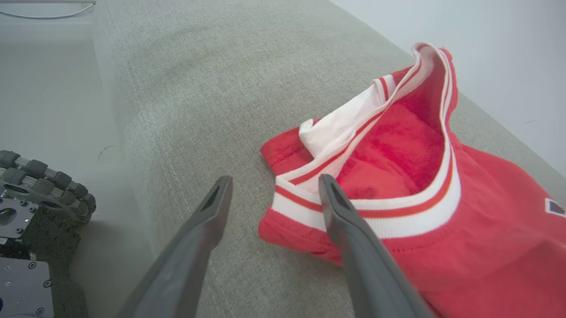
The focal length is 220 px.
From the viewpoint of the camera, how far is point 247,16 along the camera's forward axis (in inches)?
9.94

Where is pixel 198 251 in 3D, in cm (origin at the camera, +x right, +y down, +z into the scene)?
(-2.7, 2.5, 6.9)

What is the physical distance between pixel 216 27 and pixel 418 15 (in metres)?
0.563

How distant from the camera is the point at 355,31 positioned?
0.921ft

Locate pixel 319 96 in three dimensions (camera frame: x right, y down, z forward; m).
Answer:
(0.032, -0.068, 0.187)

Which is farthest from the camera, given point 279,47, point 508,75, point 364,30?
point 508,75

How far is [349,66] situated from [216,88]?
0.449ft

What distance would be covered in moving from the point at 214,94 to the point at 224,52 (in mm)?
59

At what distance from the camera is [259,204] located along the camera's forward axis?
141 mm

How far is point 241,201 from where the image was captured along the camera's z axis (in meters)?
0.141

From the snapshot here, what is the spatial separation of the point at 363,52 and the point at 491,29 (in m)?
0.427

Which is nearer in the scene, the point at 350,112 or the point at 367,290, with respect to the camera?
the point at 367,290

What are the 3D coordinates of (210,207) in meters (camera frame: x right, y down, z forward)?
(-0.029, 0.013, 0.087)

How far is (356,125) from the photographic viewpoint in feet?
0.508

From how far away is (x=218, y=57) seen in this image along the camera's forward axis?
0.204 metres

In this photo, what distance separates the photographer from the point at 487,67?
45.1 cm

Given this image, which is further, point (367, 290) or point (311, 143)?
point (311, 143)

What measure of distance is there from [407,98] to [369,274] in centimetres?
16.4

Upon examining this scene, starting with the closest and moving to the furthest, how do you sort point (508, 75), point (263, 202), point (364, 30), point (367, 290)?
point (367, 290), point (263, 202), point (364, 30), point (508, 75)

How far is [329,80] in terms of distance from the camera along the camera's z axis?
7.92 inches

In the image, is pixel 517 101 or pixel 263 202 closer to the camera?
pixel 263 202

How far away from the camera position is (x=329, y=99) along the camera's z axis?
0.187 meters

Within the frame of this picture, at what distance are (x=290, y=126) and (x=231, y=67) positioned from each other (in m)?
0.086
